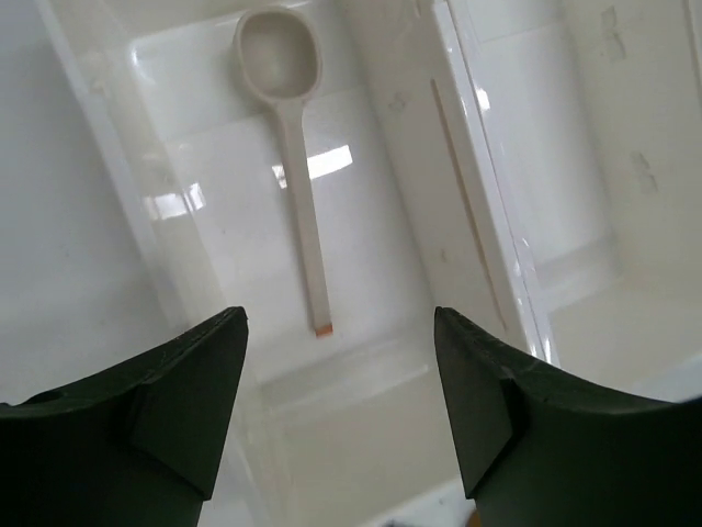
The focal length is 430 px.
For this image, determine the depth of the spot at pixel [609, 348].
25.7 cm
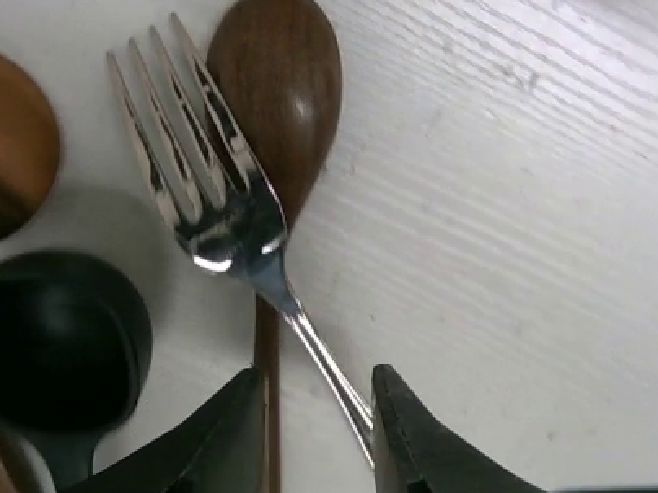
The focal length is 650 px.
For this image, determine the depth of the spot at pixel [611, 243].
17.1 cm
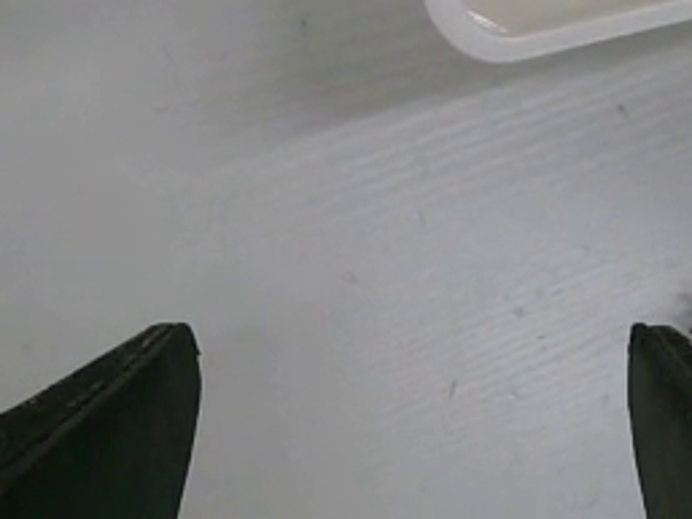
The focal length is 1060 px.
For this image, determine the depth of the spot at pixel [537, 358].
30.4 cm
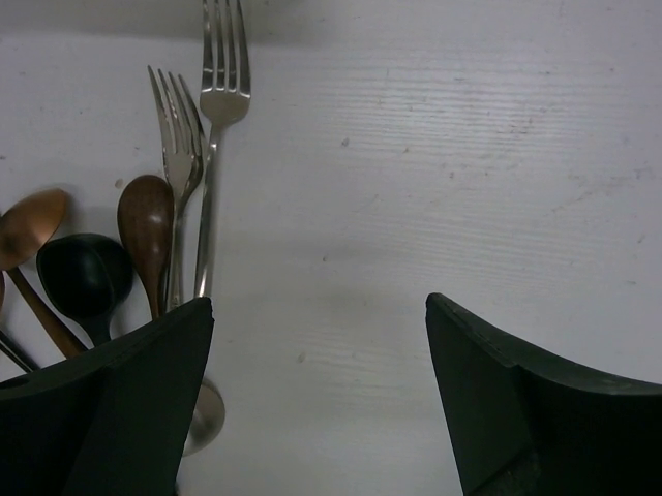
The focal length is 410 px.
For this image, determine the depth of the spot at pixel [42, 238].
21.3 cm
